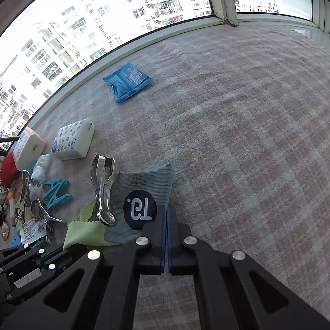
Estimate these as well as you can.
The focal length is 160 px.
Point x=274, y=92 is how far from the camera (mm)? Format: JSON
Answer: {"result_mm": 152}
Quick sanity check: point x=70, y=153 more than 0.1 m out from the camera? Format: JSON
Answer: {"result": true}
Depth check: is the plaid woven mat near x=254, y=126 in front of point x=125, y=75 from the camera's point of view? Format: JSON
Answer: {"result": true}
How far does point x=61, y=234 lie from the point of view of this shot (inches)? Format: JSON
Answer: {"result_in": 6.4}
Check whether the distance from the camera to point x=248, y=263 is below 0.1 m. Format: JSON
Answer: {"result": true}
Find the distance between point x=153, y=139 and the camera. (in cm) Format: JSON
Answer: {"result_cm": 17.6}
